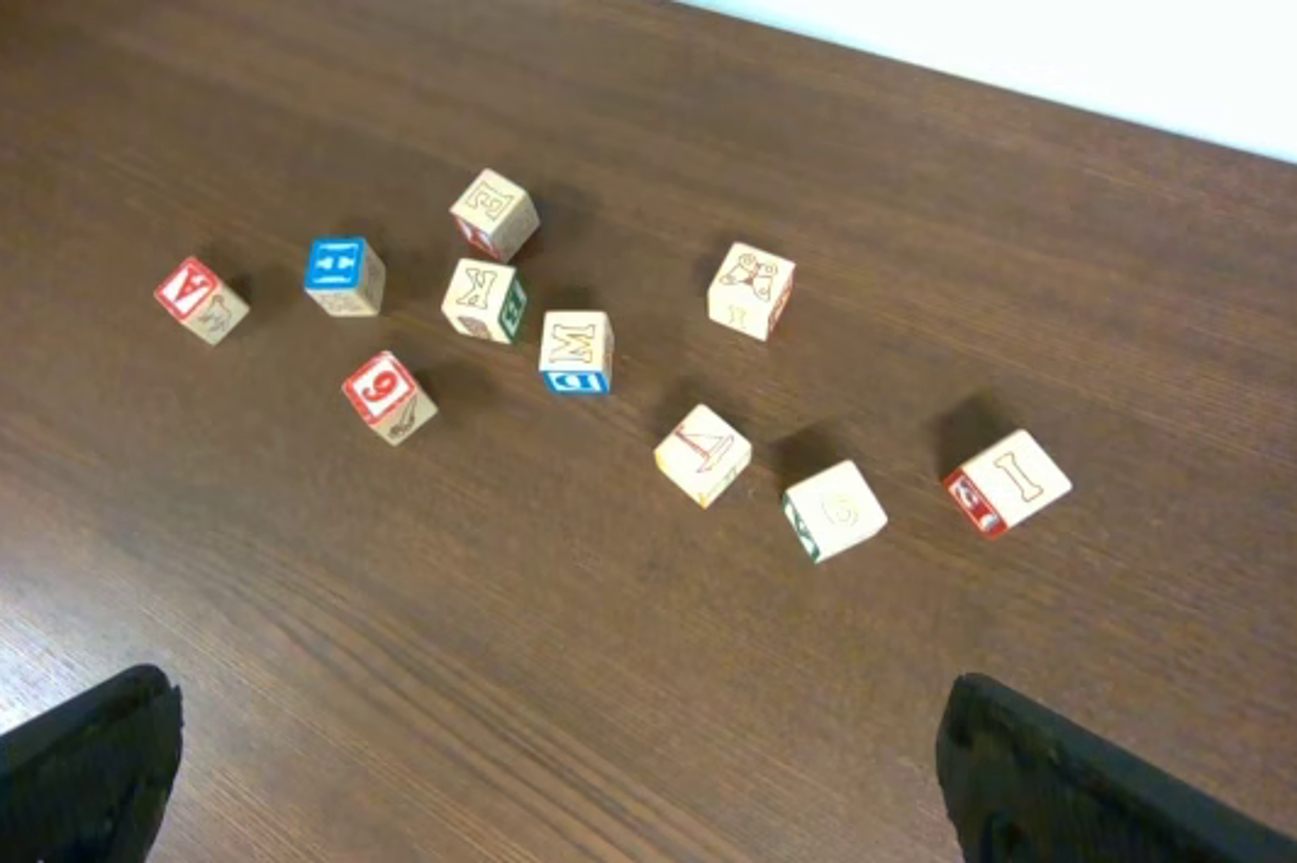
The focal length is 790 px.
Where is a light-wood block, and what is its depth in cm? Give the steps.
Position in the image: (203, 303)
Edge pixels: (174, 275), (229, 330)
Span in pixels = sqrt((229 - 174)^2 + (330 - 275)^2) = 78 px
Actual span ≈ 4.0 cm
Depth = focal length * actual span / span in pixels = 790 * 4.0 / 78 = 40.5 cm
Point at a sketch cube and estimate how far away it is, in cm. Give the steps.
Position in the image: (749, 288)
Edge pixels: (731, 328), (768, 254)
Span in pixels = sqrt((768 - 731)^2 + (328 - 254)^2) = 83 px
Actual span ≈ 3.8 cm
Depth = focal length * actual span / span in pixels = 790 * 3.8 / 83 = 36.2 cm
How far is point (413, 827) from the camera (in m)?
0.346
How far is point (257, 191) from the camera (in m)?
0.480
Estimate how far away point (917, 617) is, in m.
0.336
